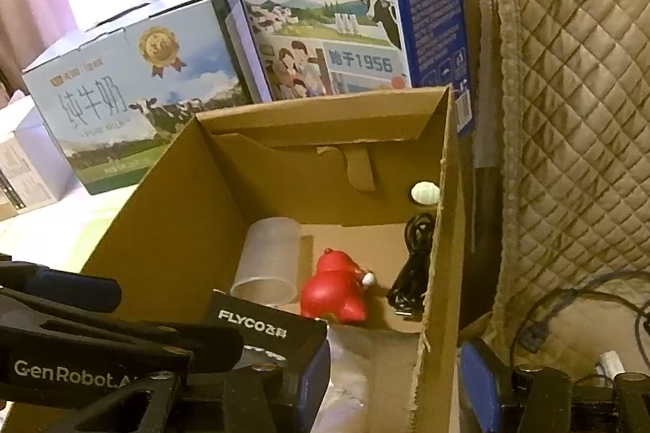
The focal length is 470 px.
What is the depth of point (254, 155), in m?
0.371
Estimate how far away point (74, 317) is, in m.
0.114
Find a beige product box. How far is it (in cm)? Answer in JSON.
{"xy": [9, 168], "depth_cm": 49.0}
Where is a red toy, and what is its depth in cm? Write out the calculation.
Position in the image: (335, 289)
Edge pixels: (308, 280), (363, 294)
Size in the image = √((363 − 308)² + (294 − 280)²) = 57 px
Real size ≈ 4.0 cm
Depth = focal length × real size ÷ size in the image = 470 × 4.0 ÷ 57 = 33.0 cm
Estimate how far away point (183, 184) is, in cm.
34.1
